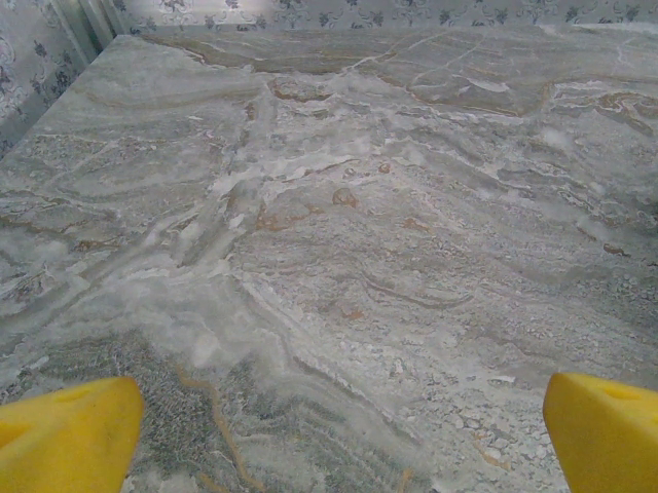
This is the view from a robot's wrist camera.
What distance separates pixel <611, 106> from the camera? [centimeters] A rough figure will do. 27 cm
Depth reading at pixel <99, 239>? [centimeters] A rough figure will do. 22 cm
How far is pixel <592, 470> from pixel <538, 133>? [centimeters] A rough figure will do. 23 cm
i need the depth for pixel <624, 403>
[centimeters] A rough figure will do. 7 cm
